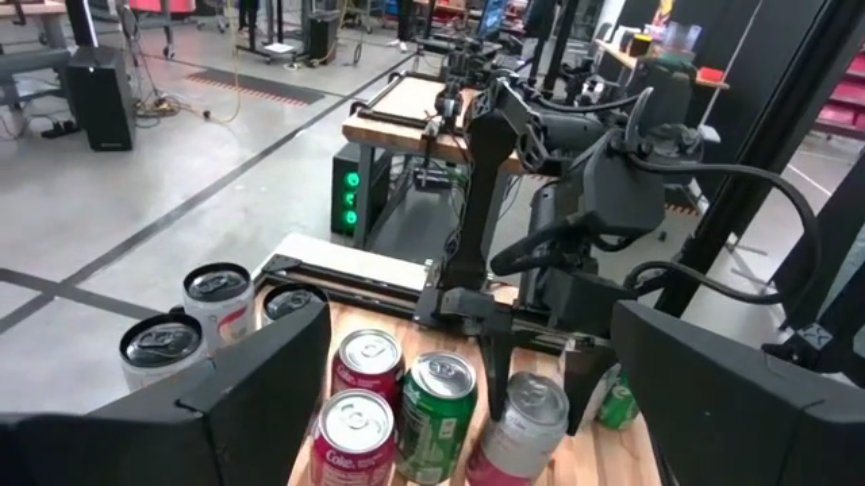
Query: Which direction, left or right as seen in the image, should the red can at column 368, row 366 be nudged to get it closer to the silver-topped can at column 164, row 346?
Result: left
Query: If this photo were rotated a quarter turn anticlockwise, which part would the silver-topped can at column 164, row 346 end up in, top or bottom?
Result: bottom
